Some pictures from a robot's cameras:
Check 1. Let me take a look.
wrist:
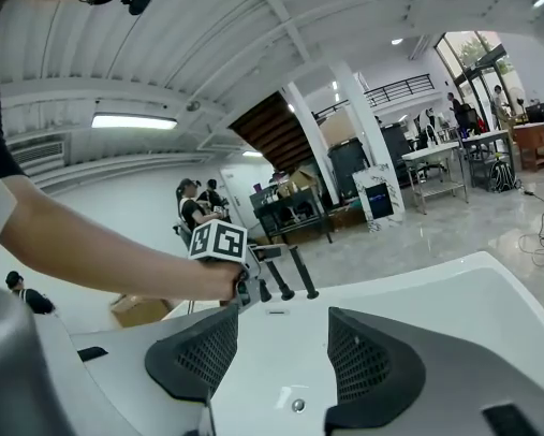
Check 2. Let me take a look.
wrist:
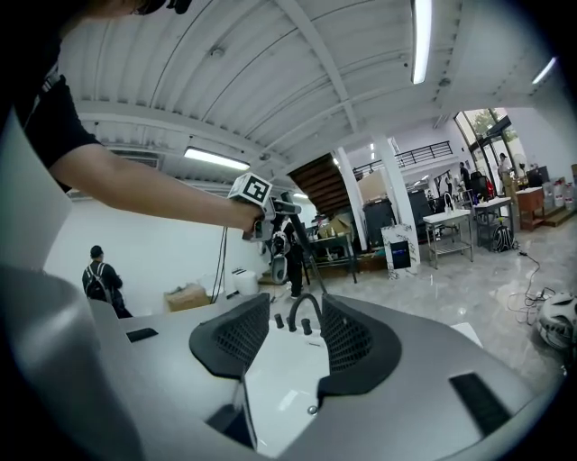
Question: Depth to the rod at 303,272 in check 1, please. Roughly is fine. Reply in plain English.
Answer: Approximately 0.5 metres.

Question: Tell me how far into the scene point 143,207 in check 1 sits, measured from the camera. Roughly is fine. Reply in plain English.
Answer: 2.5 metres, roughly.

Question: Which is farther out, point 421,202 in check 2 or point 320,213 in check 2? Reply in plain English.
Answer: That's point 320,213 in check 2.

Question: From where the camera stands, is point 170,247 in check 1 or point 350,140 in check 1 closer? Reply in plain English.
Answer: Point 350,140 in check 1 is closer to the camera.

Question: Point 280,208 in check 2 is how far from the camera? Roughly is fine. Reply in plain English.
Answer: Point 280,208 in check 2 sits about 0.4 metres away.

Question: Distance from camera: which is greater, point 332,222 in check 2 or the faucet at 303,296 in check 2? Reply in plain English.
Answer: Probably point 332,222 in check 2.

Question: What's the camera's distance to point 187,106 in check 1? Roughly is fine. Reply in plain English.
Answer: It's roughly 1.8 metres from the lens.

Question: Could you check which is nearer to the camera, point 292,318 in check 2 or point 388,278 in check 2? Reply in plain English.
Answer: That's point 292,318 in check 2.

